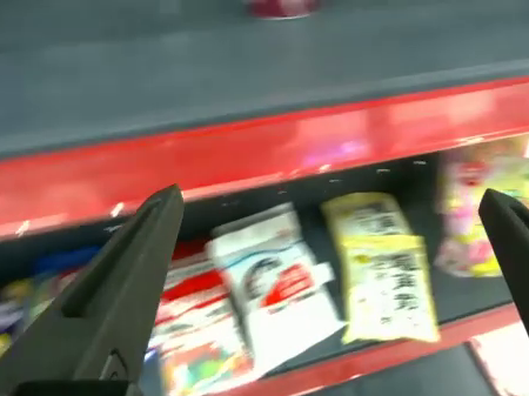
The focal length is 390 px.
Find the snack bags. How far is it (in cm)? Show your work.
Pixel: (382, 270)
Edge pixels: (344, 289), (430, 288)
Size in the image = sqrt((430 - 344)^2 + (289 - 288)^2) = 86 px
True size: about 13.1 cm
Depth = focal length * true size / size in the image = 390 * 13.1 / 86 = 59.4 cm
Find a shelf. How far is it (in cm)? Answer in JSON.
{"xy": [281, 129], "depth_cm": 22.7}
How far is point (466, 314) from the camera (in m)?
0.595
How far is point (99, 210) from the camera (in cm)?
21.7
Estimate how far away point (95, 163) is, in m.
0.209
